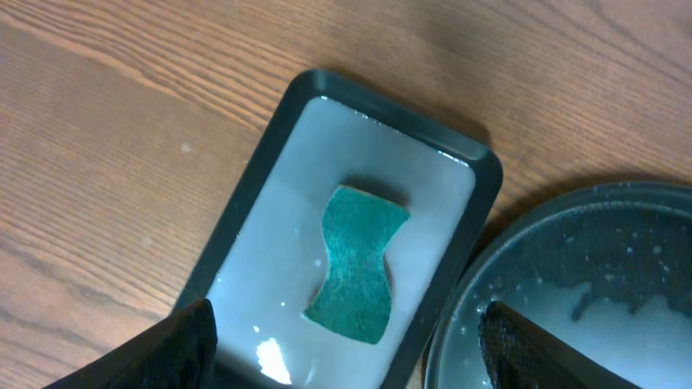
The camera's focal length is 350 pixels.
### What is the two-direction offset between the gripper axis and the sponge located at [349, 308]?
0.2 cm right, then 12.9 cm down

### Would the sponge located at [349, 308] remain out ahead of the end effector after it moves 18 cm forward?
no

